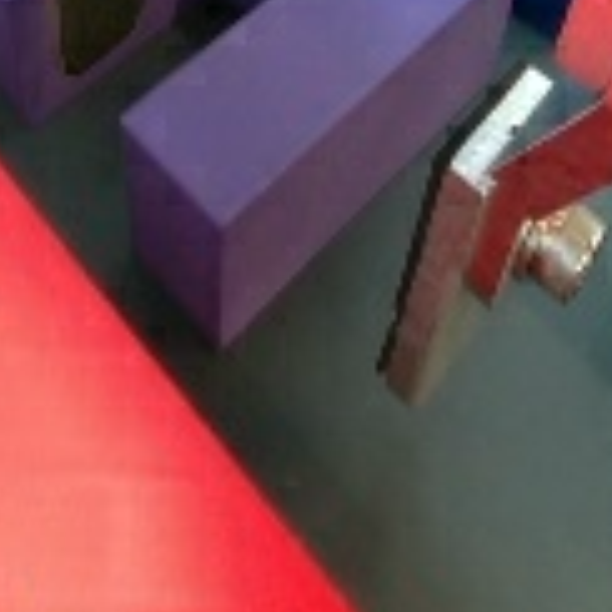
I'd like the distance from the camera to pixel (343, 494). ~0.154 m
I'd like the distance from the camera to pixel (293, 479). ~0.154 m
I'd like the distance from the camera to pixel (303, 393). ~0.164 m
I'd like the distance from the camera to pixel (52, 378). ~0.096 m
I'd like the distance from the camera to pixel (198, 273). ~0.158 m
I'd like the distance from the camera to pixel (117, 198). ~0.183 m
